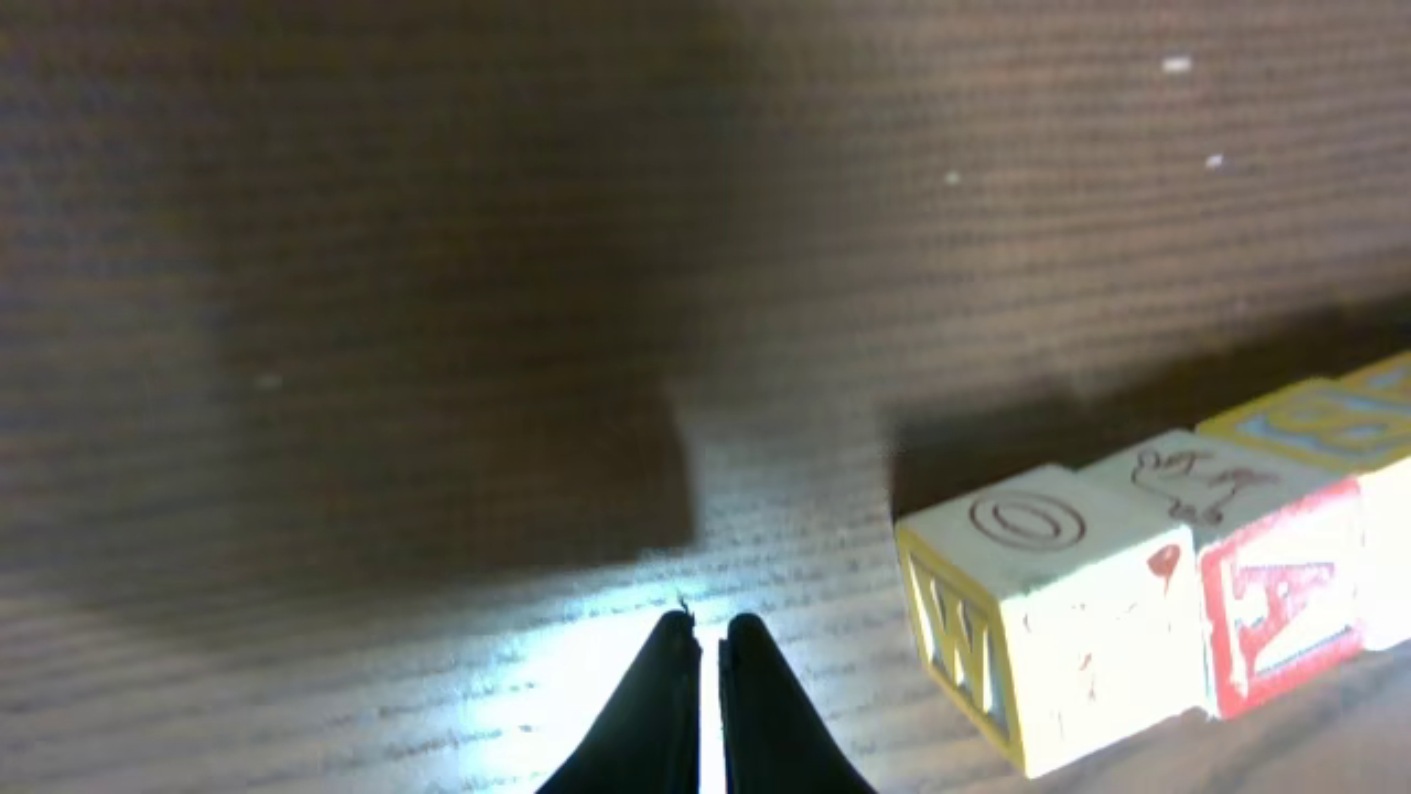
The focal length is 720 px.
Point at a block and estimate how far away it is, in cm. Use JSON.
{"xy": [1046, 570], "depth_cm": 9.8}
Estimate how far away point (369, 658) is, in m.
0.10
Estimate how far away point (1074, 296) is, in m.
0.12
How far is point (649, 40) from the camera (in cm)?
9.6
